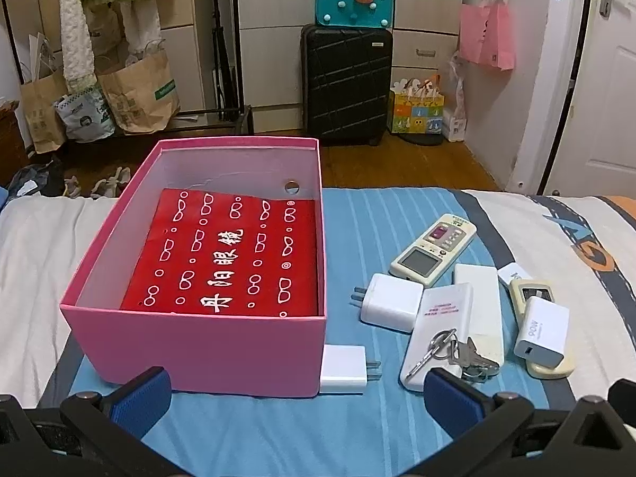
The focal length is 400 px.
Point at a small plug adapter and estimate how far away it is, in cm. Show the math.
Location: (344, 370)
Edges: (349, 394), (351, 345)
Size in the image = √((351 - 349)² + (394 - 345)²) = 49 px
Real size ≈ 4.4 cm
Distance = focal length × real size / size in the image = 400 × 4.4 / 49 = 35.9 cm
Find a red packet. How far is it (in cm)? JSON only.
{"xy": [230, 256], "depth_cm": 43.5}
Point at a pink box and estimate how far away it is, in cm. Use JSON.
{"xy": [204, 346], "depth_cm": 28.4}
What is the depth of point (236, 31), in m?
1.29
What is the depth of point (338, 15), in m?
1.30
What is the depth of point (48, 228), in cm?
55.1
